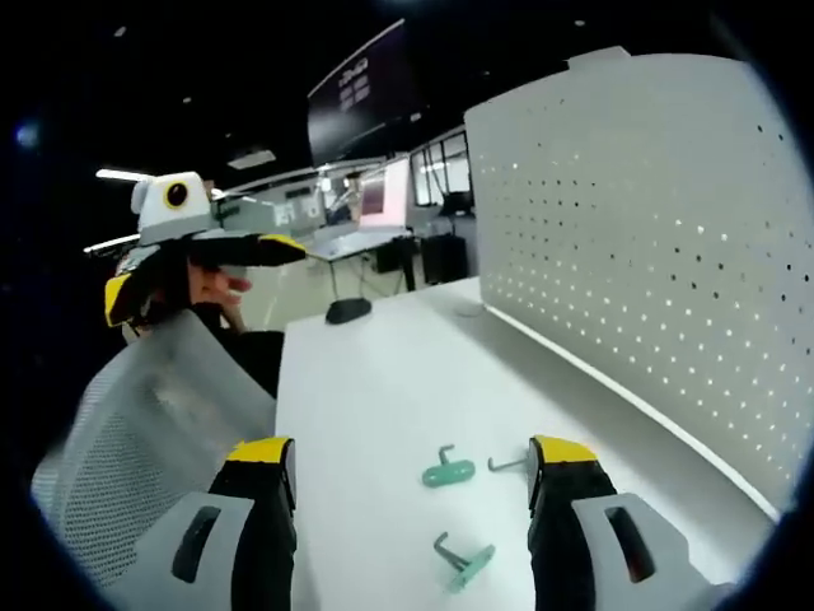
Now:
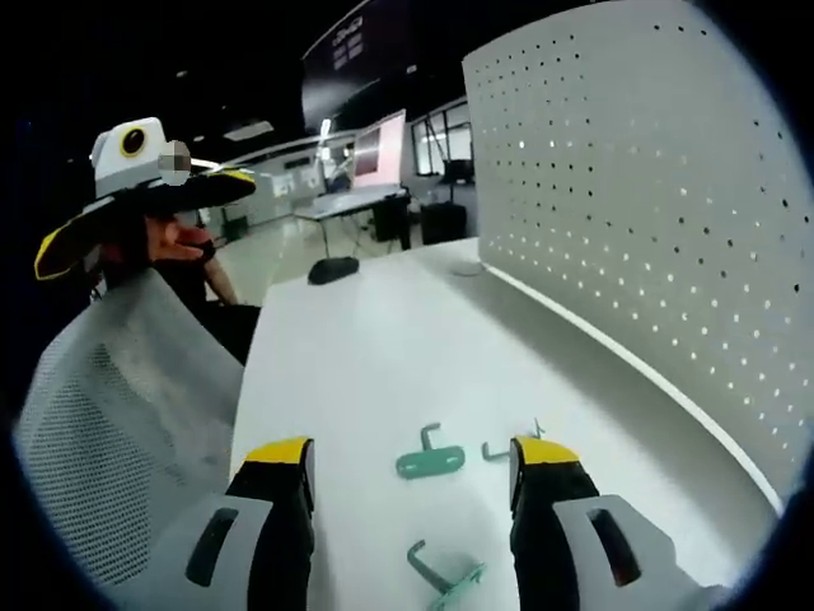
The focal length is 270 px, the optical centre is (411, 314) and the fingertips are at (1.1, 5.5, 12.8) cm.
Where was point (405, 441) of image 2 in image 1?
[425, 459]
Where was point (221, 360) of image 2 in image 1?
[254, 394]
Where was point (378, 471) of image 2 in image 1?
[406, 482]
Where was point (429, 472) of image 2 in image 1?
[447, 481]
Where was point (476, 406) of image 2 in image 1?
[482, 430]
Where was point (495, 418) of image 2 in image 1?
[498, 438]
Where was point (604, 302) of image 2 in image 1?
[604, 346]
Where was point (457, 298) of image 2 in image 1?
[462, 337]
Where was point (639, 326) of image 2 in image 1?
[635, 367]
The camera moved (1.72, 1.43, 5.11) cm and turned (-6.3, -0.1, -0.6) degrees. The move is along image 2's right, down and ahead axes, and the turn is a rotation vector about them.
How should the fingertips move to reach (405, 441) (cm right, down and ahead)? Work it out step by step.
In image 1: (425, 459)
Lens distortion: too large to triangulate
Estimated depth ~ 18.2 cm
Right of the camera ~ -0.4 cm
Down from the camera ~ 9.3 cm
From the fingertips = (right, down, depth) - fingertips = (-0.4, 9.3, 18.2) - (1.1, 5.5, 12.8) = (-1.5, 3.8, 5.4) cm
Between the fingers? no
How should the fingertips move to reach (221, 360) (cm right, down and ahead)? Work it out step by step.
In image 1: (254, 394)
Lens distortion: too large to triangulate
Estimated depth ~ 25.5 cm
Right of the camera ~ -22.1 cm
Down from the camera ~ 5.4 cm
From the fingertips = (right, down, depth) - fingertips = (-22.1, 5.4, 25.5) - (1.1, 5.5, 12.8) = (-23.2, -0.1, 12.7) cm
Between the fingers? no
